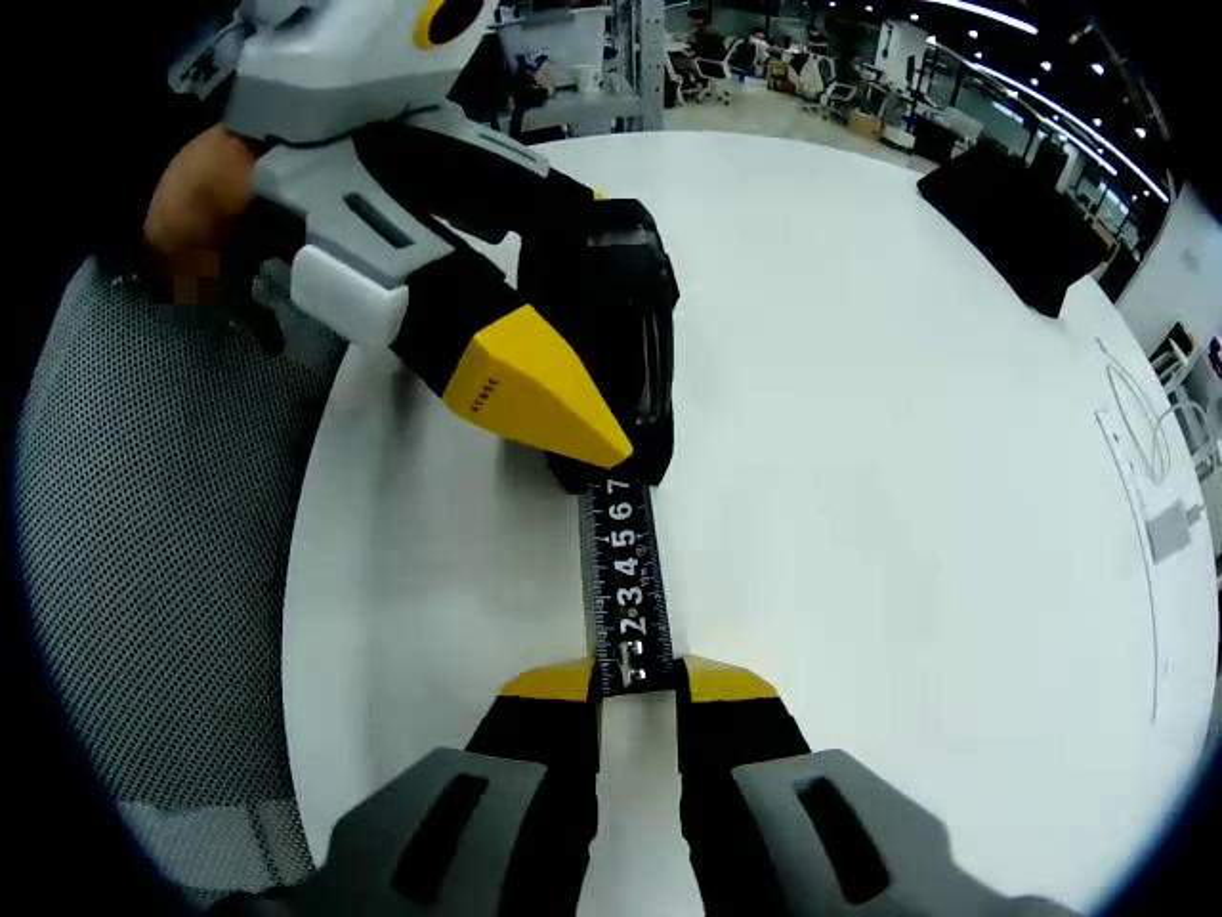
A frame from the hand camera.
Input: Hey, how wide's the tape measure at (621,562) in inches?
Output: 1.0 inches
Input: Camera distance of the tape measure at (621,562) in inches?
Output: 5.0 inches
